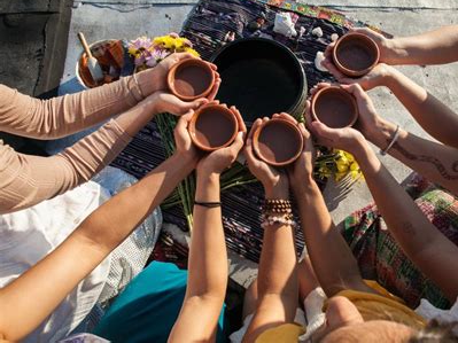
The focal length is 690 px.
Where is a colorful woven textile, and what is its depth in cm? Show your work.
Pixel: (208, 43)
Edges: (180, 263), (256, 1)
Size in pixels = √((256 - 180)² + (263 - 1)²) = 273 px
Real size ≈ 71.9 cm
Depth = focal length × real size / size in pixels = 690 × 71.9 / 273 = 181.7 cm
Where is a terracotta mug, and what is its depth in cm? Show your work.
Pixel: (278, 142)
Edges: (253, 139), (302, 145)
Size in pixels = √((302 - 253)² + (145 - 139)²) = 49 px
Real size ≈ 9.6 cm
Depth = focal length × real size / size in pixels = 690 × 9.6 / 49 = 135.2 cm
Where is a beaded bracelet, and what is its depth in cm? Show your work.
Pixel: (278, 220)
Edges: (263, 220), (294, 220)
Size in pixels = 294 - 263 = 31 px
Real size ≈ 5.8 cm
Depth = focal length × real size / size in pixels = 690 × 5.8 / 31 = 129.1 cm
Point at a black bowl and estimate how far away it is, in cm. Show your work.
Pixel: (261, 78)
Edges: (215, 55), (304, 100)
Size in pixels = √((304 - 215)² + (100 - 55)²) = 100 px
Real size ≈ 22.2 cm
Depth = focal length × real size / size in pixels = 690 × 22.2 / 100 = 153.2 cm
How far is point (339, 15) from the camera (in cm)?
190.2
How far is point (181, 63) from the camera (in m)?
1.361
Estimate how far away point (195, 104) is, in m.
1.335
